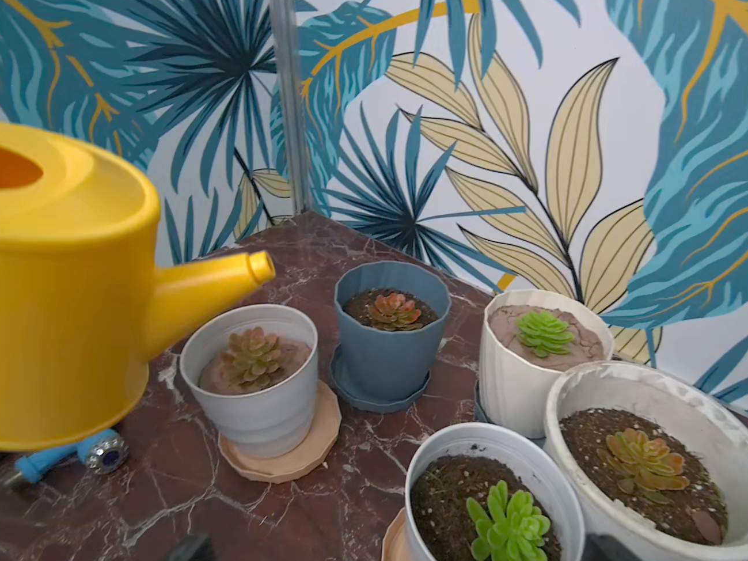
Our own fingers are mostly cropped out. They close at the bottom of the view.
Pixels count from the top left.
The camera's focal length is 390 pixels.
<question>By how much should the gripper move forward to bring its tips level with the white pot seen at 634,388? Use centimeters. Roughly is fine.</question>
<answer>Roughly 25 centimeters.</answer>
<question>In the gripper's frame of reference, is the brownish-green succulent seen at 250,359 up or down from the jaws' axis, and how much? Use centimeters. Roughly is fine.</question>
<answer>The gripper should go 10 centimeters down.</answer>
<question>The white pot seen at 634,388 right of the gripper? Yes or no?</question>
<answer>Yes.</answer>
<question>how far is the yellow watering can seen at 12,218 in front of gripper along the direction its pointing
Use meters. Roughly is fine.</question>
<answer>0.08 meters forward.</answer>
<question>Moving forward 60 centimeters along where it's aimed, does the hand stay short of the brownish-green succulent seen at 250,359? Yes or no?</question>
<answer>No.</answer>
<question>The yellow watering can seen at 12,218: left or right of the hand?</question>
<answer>Left for the yellow watering can seen at 12,218.</answer>
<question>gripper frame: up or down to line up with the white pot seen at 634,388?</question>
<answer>It's down.</answer>
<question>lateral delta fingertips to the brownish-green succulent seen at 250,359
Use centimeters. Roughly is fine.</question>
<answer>Probably 14 centimeters to the left.</answer>
